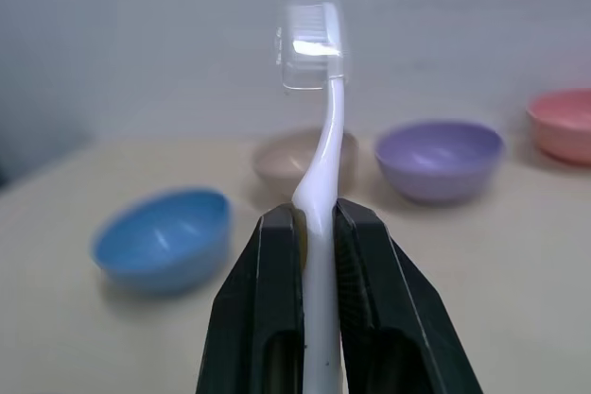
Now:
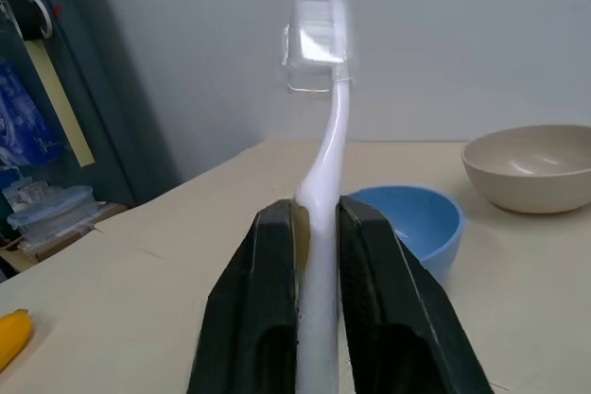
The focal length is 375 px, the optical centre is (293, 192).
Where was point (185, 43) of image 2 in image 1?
out of view
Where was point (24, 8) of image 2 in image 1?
out of view
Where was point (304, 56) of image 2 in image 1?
moved
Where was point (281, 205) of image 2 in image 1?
on the gripper
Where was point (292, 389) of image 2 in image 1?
on the gripper
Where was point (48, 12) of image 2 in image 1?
out of view
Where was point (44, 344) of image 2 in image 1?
out of view
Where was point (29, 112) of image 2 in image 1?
out of view
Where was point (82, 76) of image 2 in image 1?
out of view
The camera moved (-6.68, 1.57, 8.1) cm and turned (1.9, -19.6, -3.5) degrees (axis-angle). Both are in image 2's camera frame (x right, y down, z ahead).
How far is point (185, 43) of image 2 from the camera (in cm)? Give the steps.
In image 1: out of view, so can't triangulate
Estimated depth: about 86.2 cm
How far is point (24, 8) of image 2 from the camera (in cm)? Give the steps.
In image 1: out of view, so can't triangulate
Estimated depth: about 83.7 cm
